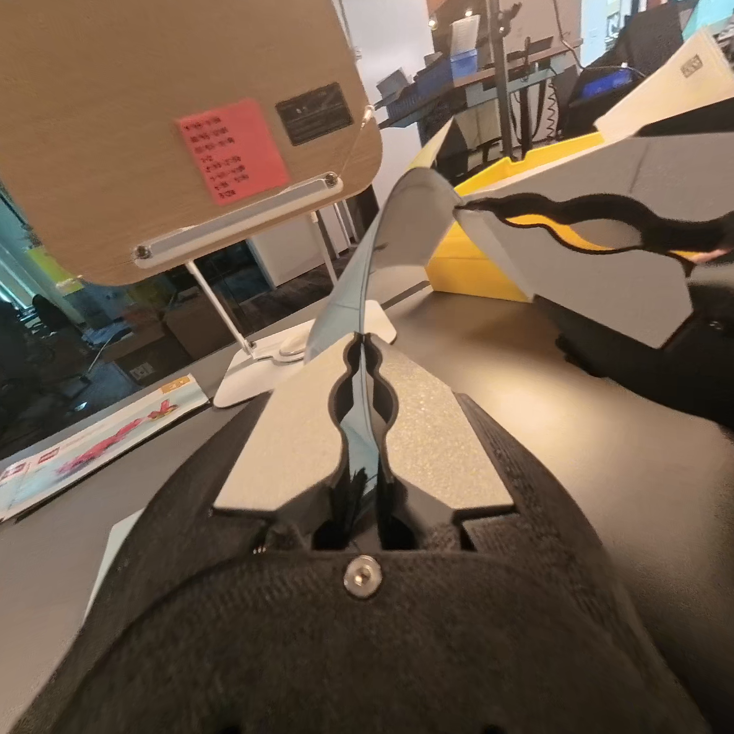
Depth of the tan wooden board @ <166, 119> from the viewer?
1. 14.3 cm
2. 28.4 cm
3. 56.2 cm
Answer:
2
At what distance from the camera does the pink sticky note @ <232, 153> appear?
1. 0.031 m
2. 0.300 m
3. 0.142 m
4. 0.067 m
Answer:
2
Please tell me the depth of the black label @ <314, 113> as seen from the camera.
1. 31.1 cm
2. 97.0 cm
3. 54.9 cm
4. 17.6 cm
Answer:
1
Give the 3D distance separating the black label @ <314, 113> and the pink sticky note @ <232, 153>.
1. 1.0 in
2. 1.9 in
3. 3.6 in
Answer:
3
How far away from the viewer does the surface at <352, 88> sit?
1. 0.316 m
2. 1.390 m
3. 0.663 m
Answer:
1
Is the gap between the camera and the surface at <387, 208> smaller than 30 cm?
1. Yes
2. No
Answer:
1
